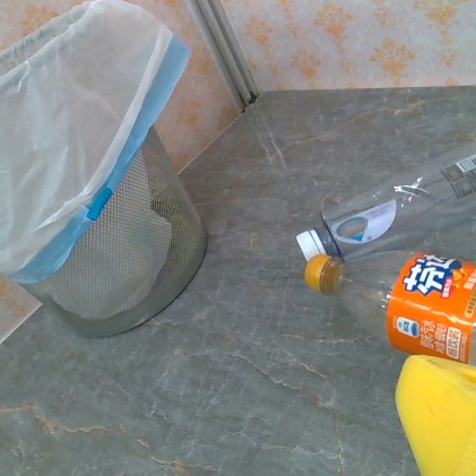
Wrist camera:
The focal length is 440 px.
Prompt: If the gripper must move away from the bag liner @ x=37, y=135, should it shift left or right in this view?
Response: Right

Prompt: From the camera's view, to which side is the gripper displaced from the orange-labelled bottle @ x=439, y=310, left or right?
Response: Left

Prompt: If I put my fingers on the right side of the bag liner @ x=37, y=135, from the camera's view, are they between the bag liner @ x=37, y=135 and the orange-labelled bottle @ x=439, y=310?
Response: Yes

